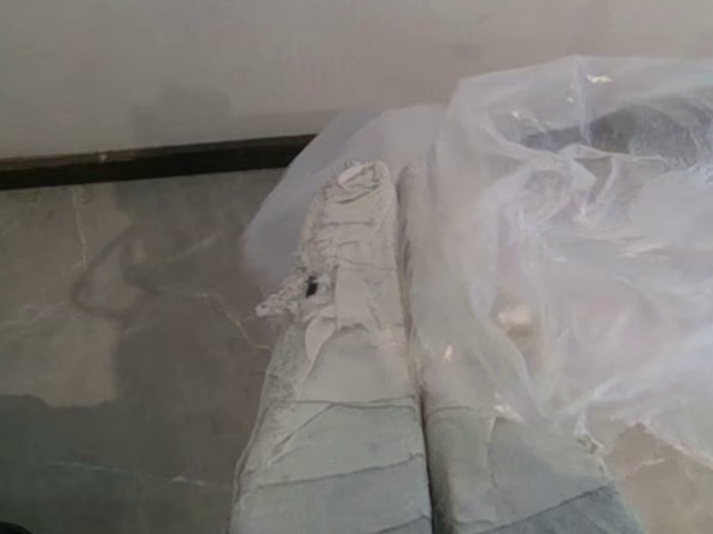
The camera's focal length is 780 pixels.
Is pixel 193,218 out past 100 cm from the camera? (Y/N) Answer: N.
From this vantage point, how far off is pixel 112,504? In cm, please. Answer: 64.6 cm.
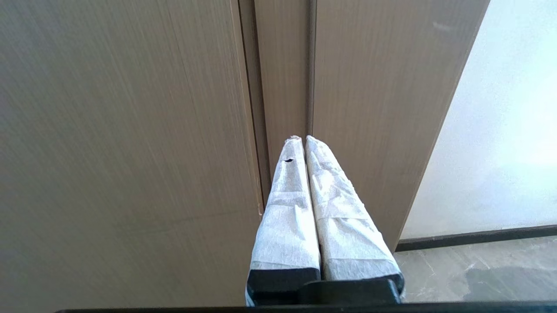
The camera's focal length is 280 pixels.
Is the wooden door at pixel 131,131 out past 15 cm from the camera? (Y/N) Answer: Y.
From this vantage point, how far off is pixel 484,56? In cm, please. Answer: 50.1 cm.
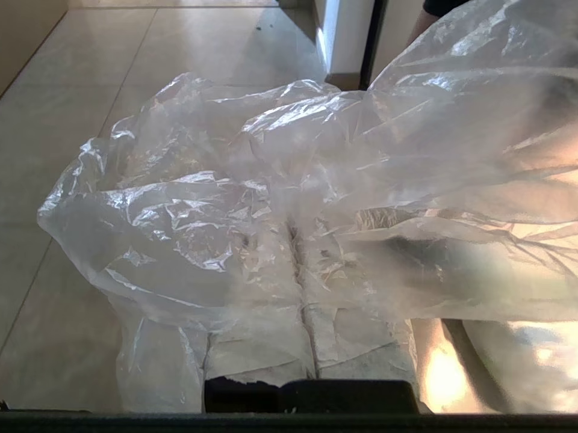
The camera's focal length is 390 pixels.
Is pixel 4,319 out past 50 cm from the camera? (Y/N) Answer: Y.
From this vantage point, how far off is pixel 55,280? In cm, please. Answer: 79.6 cm.
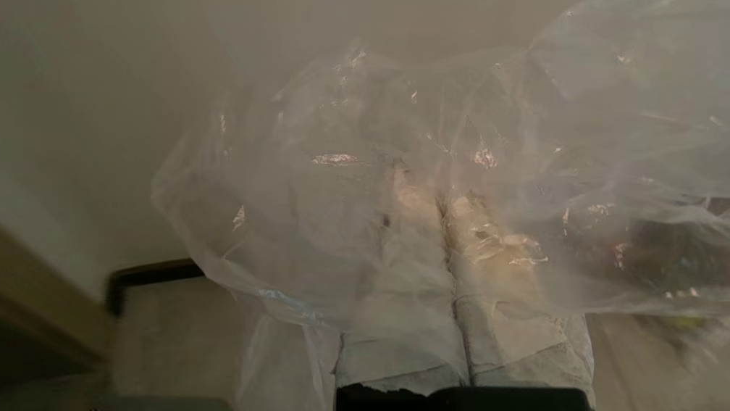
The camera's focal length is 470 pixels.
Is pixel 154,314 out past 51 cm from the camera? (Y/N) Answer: Y.
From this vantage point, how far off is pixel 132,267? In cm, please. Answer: 86.3 cm.
